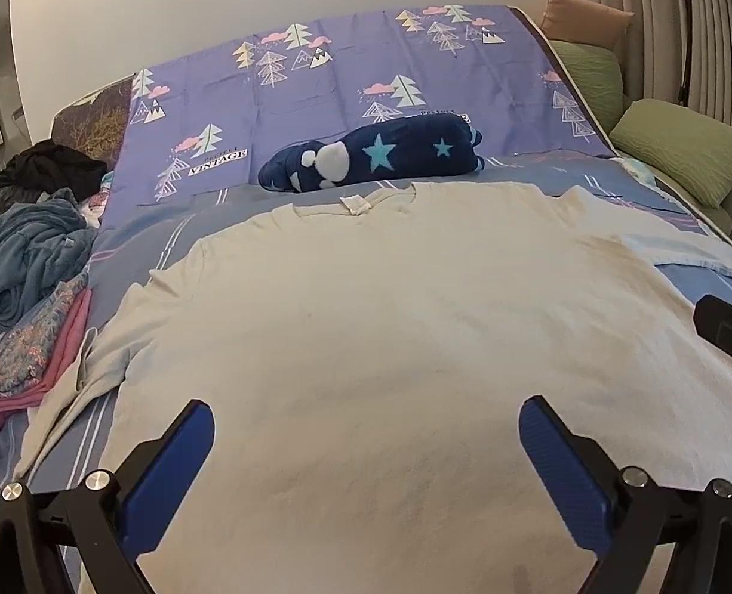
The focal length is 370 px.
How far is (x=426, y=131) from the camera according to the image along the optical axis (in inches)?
19.10

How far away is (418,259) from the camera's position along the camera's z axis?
1.034 ft

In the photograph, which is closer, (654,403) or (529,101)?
(654,403)

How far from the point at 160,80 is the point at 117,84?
214 millimetres

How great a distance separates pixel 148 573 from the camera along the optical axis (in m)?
0.119

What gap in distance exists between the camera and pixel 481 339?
229mm

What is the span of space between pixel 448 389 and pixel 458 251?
0.498ft

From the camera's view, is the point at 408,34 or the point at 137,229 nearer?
the point at 137,229

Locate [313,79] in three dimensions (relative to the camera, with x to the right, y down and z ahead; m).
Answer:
(-0.158, -0.657, 0.961)

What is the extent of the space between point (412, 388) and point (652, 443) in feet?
0.478

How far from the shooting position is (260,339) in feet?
0.834

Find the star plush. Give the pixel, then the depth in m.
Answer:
(374,157), 0.521 m

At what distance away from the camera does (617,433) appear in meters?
0.154

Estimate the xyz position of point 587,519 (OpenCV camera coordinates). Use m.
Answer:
(0.050, 0.050, 0.060)

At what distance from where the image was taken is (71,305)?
45.1 cm

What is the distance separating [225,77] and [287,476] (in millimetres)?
1249

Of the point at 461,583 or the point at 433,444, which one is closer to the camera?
the point at 461,583

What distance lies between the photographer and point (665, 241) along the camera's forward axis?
11.90 inches
